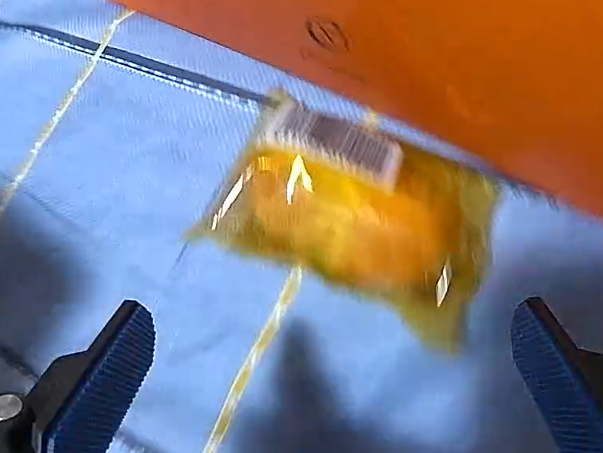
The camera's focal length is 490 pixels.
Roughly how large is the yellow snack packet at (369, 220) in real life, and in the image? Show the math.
Actual size ≈ 10.5 cm
Opposite edges: (237, 159), (484, 273)
Size in the image = √((484 − 237)² + (273 − 159)²) = 272 px
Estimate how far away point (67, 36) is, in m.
0.258
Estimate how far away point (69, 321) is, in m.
0.190
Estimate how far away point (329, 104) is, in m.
0.226
